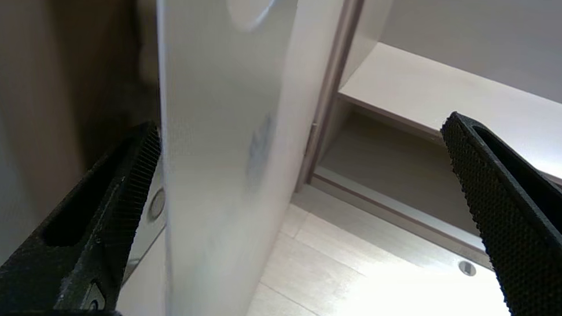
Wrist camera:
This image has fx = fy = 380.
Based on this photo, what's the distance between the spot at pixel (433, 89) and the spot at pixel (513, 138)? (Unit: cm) 27.6 cm.
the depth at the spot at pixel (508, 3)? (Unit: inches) 47.3 in.
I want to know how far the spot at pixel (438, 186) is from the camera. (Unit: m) 1.382 m.
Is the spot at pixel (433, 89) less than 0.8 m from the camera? No.
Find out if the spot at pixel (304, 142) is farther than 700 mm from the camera Yes.
